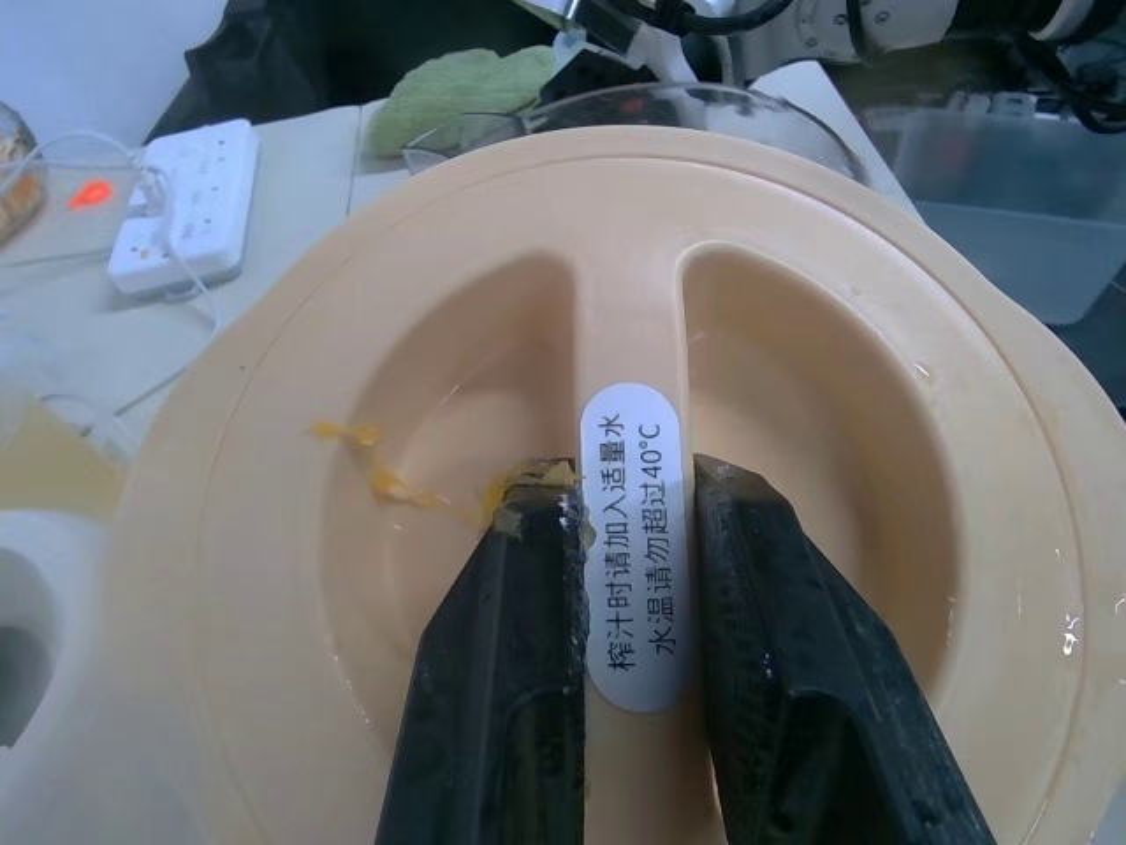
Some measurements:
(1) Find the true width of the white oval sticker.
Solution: About 1.2 cm
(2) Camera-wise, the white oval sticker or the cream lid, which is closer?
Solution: The white oval sticker
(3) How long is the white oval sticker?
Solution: About 4.2 cm
